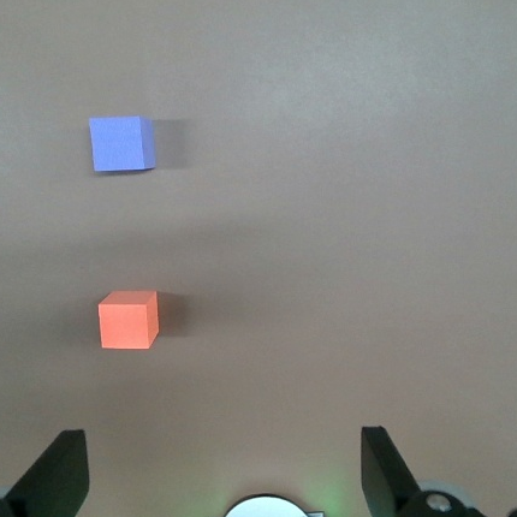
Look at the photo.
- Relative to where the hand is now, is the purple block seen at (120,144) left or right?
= left
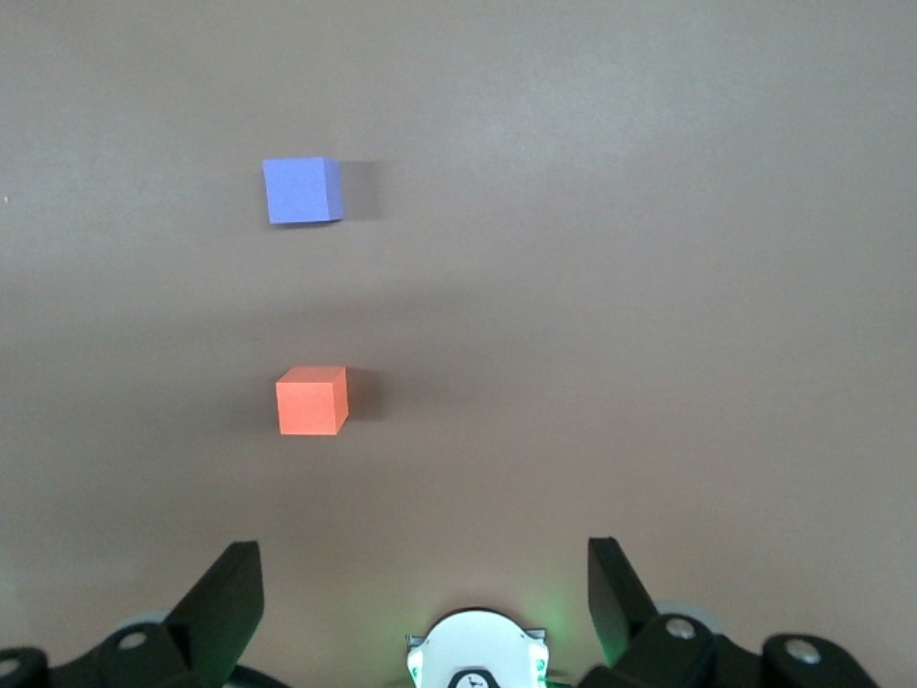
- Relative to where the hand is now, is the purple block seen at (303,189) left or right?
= left
